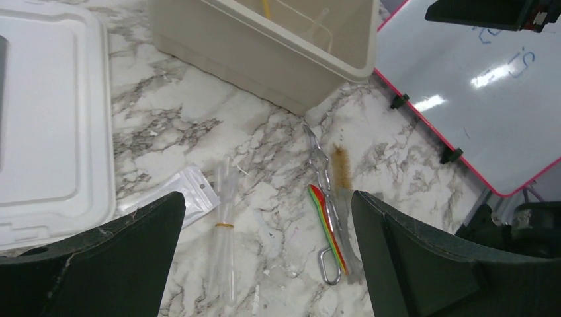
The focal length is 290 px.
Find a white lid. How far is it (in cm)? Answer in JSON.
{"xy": [57, 173], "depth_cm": 28.6}
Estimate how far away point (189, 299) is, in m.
0.309
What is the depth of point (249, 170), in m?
0.394
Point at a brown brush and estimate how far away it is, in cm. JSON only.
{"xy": [339, 155], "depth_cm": 46.0}
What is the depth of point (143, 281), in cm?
10.3
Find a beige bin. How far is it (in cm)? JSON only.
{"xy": [287, 55], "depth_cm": 33.6}
